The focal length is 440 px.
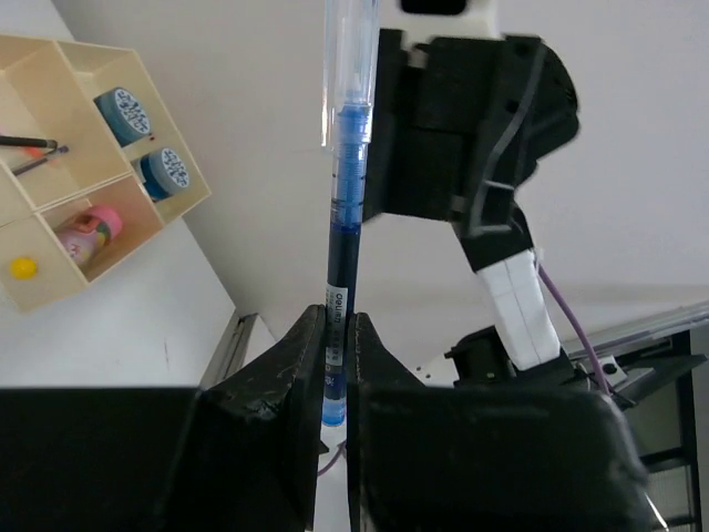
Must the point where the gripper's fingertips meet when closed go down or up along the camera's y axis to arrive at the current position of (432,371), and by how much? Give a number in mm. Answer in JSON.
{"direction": "down", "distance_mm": 112}

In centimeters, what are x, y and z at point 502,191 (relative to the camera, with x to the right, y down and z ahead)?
(8.1, -4.3, 23.8)

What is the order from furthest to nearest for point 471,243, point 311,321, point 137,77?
point 137,77, point 471,243, point 311,321

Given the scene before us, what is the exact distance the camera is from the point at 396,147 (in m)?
0.25

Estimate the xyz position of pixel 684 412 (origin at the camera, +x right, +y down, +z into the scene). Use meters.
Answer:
(2.158, 0.935, 2.817)

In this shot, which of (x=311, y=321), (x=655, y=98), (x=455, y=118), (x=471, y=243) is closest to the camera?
(x=311, y=321)

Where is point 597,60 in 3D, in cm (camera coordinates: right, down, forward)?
(36.2, -31.2, 64.1)

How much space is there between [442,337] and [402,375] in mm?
822

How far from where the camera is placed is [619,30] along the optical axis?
623 millimetres

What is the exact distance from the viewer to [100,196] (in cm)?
50.7

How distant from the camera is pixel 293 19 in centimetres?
63.7

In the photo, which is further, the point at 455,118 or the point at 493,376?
the point at 493,376

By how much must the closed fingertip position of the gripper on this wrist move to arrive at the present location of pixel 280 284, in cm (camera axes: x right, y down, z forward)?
(-13.5, 1.1, 68.4)

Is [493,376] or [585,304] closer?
[493,376]

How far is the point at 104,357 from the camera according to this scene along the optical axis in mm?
461

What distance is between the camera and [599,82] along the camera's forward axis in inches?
25.74

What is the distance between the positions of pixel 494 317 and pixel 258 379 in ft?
1.28

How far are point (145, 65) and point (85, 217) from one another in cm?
33.7

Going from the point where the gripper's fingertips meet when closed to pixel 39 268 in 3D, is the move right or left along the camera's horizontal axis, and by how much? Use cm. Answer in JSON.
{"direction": "left", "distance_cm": 26.4}

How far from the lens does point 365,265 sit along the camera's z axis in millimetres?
813

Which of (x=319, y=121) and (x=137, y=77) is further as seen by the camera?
(x=319, y=121)

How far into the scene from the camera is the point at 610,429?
34 mm

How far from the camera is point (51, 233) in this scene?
356mm

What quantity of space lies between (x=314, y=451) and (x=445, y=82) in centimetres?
21.4

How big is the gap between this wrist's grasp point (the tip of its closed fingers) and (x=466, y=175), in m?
0.15

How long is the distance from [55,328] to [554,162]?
0.72 m

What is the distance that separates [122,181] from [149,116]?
6.97 inches
